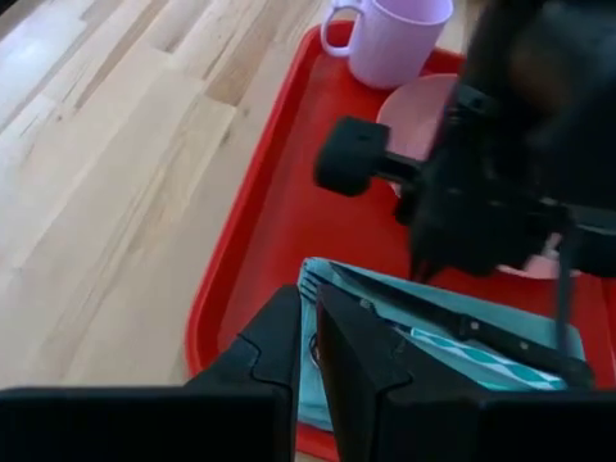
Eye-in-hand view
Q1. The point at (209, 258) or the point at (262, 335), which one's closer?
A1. The point at (262, 335).

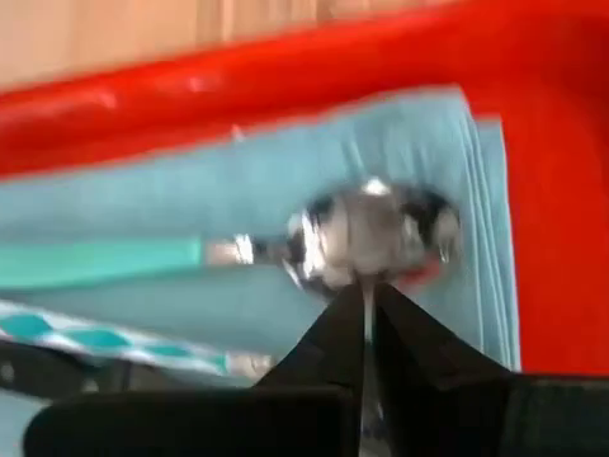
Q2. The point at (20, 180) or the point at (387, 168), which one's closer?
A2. The point at (387, 168).

